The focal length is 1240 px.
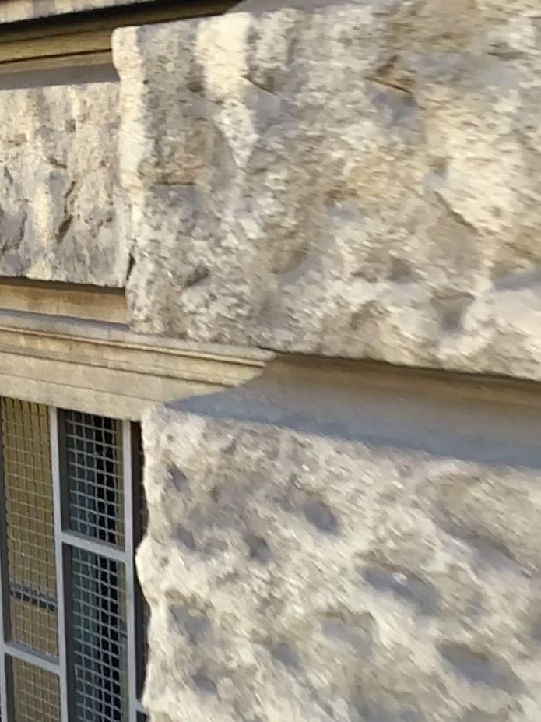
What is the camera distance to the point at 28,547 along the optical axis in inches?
83.3

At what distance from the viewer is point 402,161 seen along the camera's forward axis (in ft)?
2.86

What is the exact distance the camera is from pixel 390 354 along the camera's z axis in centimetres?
88

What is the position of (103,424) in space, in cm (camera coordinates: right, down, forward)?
(-27, 10, 201)

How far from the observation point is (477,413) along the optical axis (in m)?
0.91

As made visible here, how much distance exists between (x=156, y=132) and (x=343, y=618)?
413 millimetres

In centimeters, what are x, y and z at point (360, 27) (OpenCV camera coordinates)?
(6, -23, 88)

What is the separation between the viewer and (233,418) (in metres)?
1.01

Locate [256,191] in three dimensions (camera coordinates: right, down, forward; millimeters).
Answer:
(-12, -129, 962)

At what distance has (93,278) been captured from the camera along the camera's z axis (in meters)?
1.61

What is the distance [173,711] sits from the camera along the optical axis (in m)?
1.10

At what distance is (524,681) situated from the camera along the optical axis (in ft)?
2.76

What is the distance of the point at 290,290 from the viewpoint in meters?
0.95
